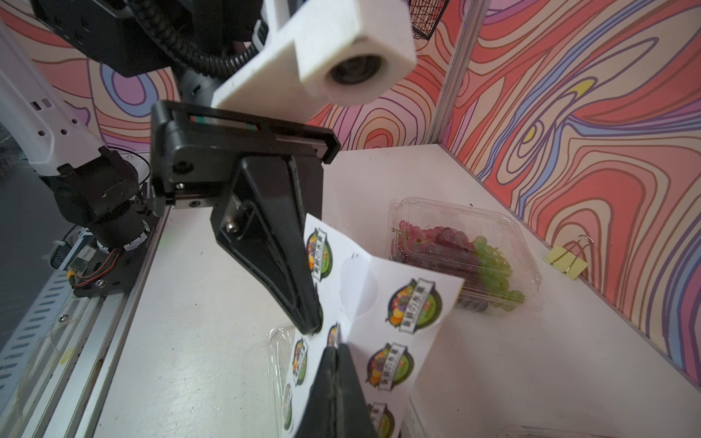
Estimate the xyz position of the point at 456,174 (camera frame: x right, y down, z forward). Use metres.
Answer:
(0.309, -0.109, 0.644)

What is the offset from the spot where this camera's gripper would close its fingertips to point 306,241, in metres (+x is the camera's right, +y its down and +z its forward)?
(-0.017, -0.040, 0.028)

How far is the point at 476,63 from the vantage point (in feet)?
2.117

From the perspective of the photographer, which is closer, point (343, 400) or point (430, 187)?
point (343, 400)

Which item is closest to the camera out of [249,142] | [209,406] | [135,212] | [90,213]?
[249,142]

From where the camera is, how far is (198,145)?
10.7 cm

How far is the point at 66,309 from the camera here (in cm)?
33.0

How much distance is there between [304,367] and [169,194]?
0.113m

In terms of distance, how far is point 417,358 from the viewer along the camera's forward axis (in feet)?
0.297

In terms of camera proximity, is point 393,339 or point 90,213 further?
point 90,213

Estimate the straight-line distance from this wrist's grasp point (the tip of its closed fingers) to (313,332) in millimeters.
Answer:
27

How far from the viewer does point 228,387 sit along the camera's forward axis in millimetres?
283

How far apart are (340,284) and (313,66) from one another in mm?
74

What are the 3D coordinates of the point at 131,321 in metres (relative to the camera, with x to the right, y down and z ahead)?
(-0.282, 0.131, 0.334)

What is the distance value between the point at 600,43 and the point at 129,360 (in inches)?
32.48

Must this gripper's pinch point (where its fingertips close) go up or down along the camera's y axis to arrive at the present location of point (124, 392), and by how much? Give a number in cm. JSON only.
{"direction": "down", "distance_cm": 13.1}

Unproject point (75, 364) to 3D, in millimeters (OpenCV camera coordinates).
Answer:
(-316, 164, 294)

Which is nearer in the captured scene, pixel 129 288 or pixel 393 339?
pixel 393 339

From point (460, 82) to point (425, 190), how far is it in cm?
34.9

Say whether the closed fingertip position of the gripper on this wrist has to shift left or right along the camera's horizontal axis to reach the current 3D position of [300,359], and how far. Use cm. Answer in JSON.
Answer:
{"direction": "left", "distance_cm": 2.1}

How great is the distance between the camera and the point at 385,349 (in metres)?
0.089

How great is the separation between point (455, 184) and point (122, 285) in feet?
2.213

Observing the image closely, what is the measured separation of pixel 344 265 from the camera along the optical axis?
0.097 meters

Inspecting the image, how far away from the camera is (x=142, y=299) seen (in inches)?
13.79

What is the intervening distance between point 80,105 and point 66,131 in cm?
38.1

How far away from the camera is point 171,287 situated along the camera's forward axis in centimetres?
36.6

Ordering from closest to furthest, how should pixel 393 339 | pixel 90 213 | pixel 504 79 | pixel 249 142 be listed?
pixel 393 339 < pixel 249 142 < pixel 90 213 < pixel 504 79
